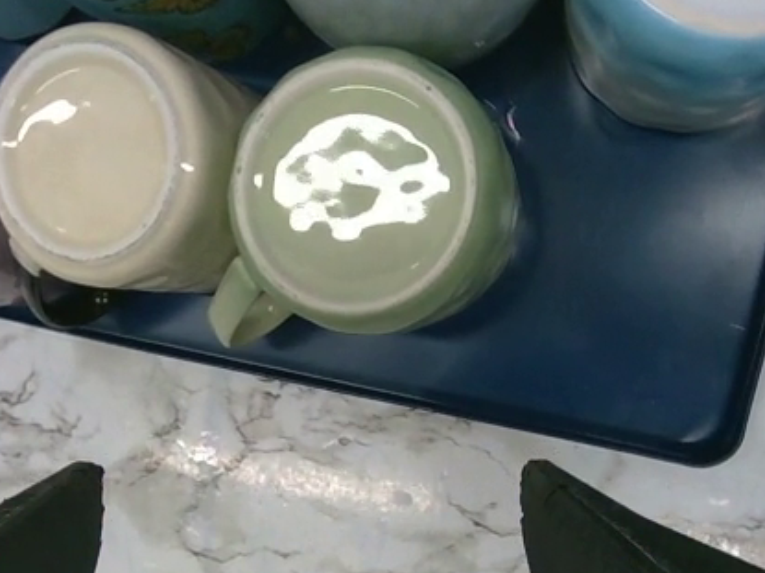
Splitting the image with a vertical line between the cream mug at pixel column 113, row 159 and the green mug at pixel column 371, row 187, is the cream mug at pixel column 113, row 159 in the right or left part?

left

If the gripper's shell got scuffed by the cream mug at pixel column 113, row 159, which side, right or left in the camera's view, would the scuff least likely be on?

right

Moving the dark blue tray at pixel column 666, row 306 away from the photo's centre by pulling: which side is the puller on, right or left?

right

